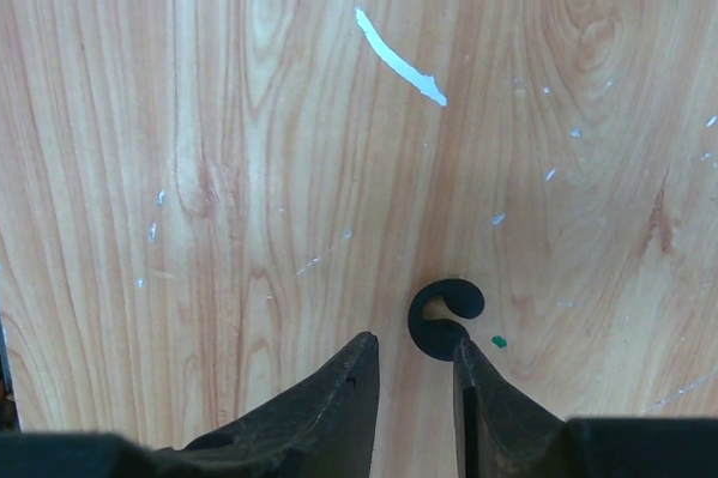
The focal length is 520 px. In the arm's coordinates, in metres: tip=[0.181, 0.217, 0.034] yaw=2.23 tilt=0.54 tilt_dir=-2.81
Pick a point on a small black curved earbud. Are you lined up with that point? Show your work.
Small black curved earbud: pixel (438, 334)
Spot straight below the gripper: (405, 316)
Error right in the image: about 0.011 m
Error up in the image: about -0.007 m
Image right, in the arm's axes = (cos(yaw), sin(yaw)) = (cos(2.23), sin(2.23)) = (-0.612, 0.790)
Image up, in the arm's axes = (-sin(yaw), cos(yaw)) = (-0.790, -0.612)
Move = error right * image right + error up * image up = 0.011 * (-0.612, 0.790) + (-0.007) * (-0.790, -0.612) = (-0.001, 0.013) m
Goal = tip + move = (0.181, 0.217) + (-0.001, 0.013) = (0.180, 0.230) m
Length of the move = sqrt((-0.001)^2 + 0.013^2) = 0.013 m
Lined up (within 0.02 m)? 0.013 < 0.02, so yes
